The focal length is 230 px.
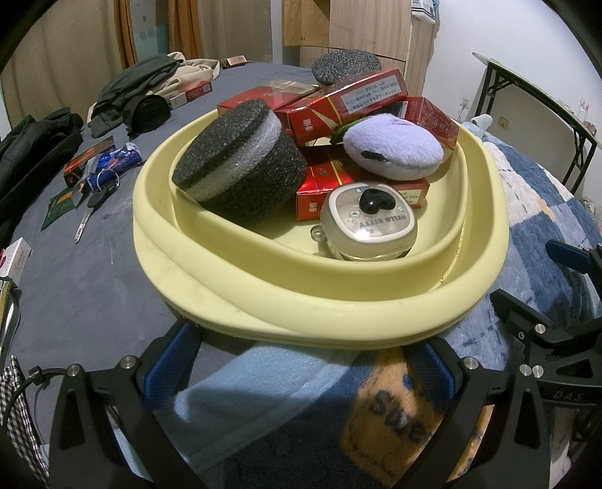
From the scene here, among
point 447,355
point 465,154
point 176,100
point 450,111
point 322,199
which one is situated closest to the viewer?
point 447,355

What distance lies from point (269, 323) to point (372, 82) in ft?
0.437

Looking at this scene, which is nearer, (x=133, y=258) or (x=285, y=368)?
(x=285, y=368)

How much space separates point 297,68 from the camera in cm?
38.8

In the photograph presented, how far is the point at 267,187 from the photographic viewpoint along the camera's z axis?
9.9cm

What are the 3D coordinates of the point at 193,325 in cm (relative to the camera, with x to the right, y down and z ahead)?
(-4.7, 3.5, 9.2)

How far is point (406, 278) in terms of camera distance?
84 mm

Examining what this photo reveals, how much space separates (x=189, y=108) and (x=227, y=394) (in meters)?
0.356

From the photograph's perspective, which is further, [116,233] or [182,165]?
[116,233]

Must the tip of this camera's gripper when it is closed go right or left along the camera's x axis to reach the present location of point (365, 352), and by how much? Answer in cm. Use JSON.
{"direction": "right", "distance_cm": 2.9}

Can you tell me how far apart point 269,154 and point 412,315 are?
0.083m

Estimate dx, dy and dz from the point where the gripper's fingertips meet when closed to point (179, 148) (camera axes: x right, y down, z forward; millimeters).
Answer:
(-96, -115, 26)

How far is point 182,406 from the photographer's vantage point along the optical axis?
68mm

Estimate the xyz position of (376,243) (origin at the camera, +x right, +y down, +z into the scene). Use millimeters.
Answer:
(31, -1, 88)

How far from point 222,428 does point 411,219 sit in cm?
11.9

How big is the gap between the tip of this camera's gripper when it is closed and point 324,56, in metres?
0.216

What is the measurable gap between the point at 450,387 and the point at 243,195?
11.2 centimetres

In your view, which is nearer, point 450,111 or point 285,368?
point 285,368

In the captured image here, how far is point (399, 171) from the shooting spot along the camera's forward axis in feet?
0.341

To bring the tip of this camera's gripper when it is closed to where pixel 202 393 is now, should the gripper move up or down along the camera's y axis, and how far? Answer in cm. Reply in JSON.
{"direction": "down", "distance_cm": 2.2}

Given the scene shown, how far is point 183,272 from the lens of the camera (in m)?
0.081

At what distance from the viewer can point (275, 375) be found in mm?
72

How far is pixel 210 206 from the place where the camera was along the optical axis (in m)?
0.098

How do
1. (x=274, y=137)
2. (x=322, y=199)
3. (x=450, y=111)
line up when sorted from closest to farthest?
(x=274, y=137) → (x=322, y=199) → (x=450, y=111)

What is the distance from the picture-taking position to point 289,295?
0.070 meters

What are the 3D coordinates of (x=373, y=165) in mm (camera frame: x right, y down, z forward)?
(38, -41, 106)

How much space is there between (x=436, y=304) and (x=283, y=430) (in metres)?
0.073
